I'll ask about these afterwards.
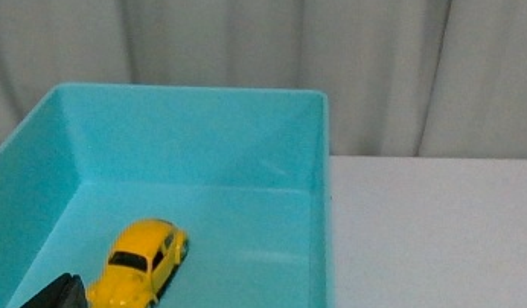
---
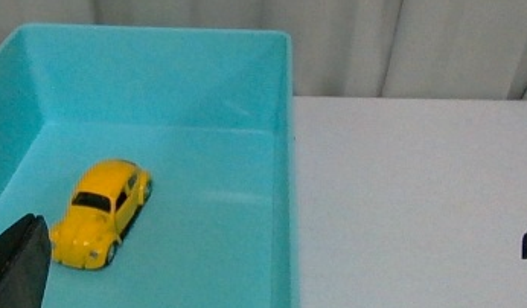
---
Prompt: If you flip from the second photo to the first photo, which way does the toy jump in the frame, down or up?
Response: down

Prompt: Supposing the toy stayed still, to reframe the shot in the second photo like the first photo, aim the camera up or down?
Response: up

